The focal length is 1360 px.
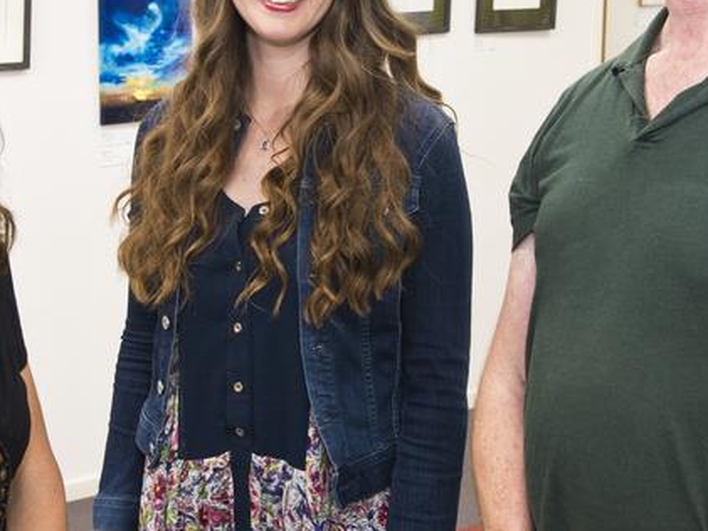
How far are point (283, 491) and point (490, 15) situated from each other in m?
3.97

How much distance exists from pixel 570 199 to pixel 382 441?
1.65 feet

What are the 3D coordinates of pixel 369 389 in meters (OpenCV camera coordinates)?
(0.02, 0.19, 2.12)

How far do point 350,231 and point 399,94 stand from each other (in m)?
0.26

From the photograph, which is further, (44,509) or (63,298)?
(63,298)

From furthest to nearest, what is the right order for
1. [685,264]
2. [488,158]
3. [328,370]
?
[488,158], [328,370], [685,264]

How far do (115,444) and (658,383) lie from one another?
3.18 ft

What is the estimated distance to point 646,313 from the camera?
5.75ft

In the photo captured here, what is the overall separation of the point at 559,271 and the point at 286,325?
1.43 feet

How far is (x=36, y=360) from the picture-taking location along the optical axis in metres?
4.69

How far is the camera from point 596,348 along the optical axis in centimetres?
181

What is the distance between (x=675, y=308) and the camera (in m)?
1.73

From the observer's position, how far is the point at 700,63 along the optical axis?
1800mm

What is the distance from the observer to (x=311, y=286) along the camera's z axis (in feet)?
6.79

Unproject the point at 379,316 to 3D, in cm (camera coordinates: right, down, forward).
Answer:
(4, 8, 211)

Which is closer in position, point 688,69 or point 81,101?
point 688,69

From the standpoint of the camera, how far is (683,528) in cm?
179

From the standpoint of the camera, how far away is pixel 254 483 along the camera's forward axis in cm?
212

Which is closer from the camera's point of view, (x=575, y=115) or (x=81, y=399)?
(x=575, y=115)

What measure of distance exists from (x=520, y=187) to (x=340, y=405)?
1.40ft

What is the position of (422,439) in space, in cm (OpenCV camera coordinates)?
(10, 26, 211)

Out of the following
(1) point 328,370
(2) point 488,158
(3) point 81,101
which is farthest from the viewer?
(2) point 488,158

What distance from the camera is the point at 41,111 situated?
179 inches
